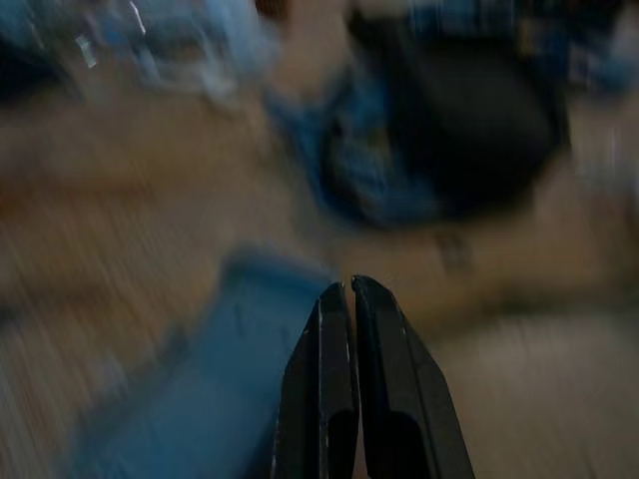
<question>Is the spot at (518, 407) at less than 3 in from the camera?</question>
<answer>No.</answer>
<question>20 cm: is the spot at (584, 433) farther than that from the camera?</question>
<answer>No.</answer>
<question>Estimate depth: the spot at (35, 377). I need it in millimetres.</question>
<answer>131</answer>
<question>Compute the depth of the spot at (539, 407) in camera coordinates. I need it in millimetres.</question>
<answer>112</answer>
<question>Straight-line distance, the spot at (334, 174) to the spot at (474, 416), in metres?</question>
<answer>0.102</answer>
